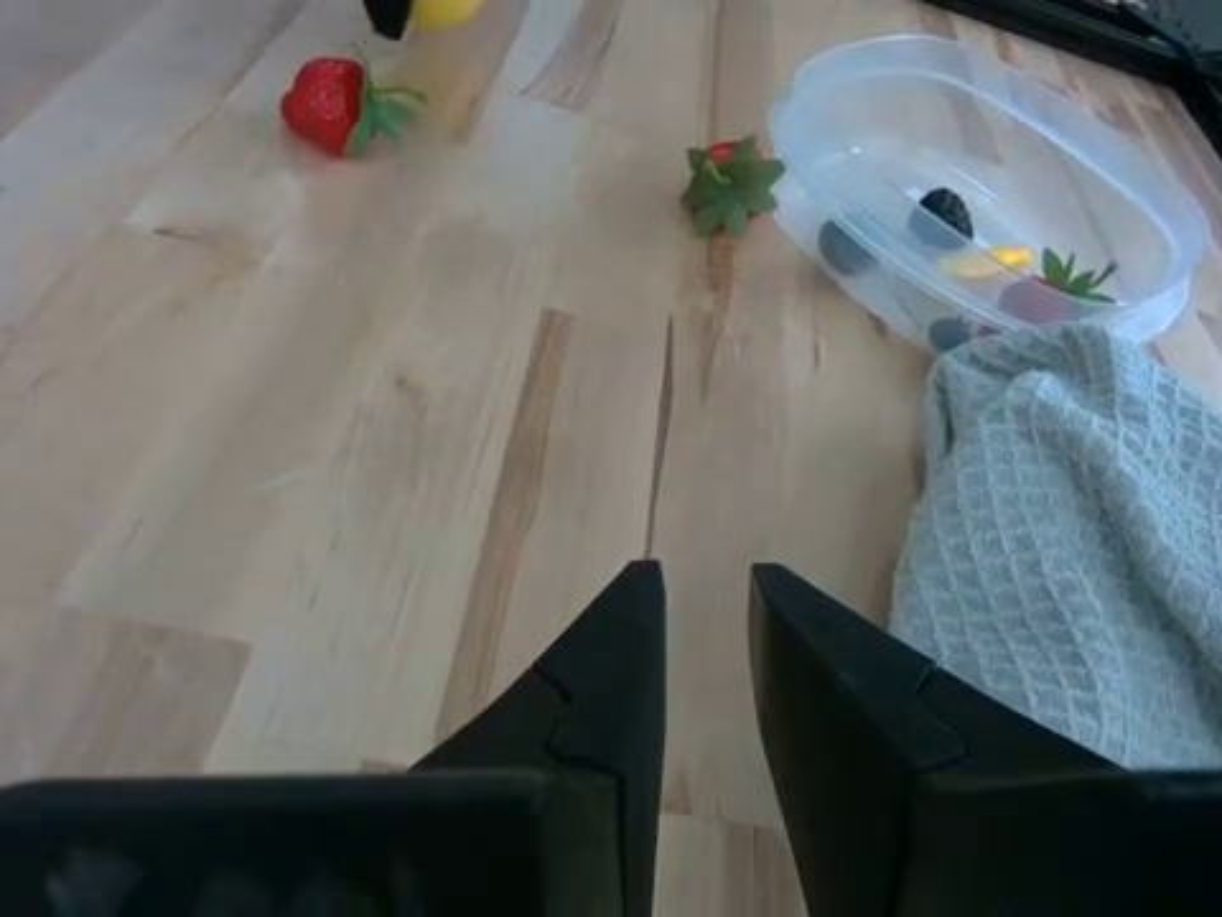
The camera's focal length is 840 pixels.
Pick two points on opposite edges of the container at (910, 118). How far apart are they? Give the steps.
True span ≈ 16.2 cm
Edge pixels: (787, 90), (1162, 330)
Apparent span = √((1162 - 787)² + (330 - 90)²) = 445 px
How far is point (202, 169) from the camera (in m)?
0.274
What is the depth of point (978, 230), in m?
0.381
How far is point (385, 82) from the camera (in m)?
0.332
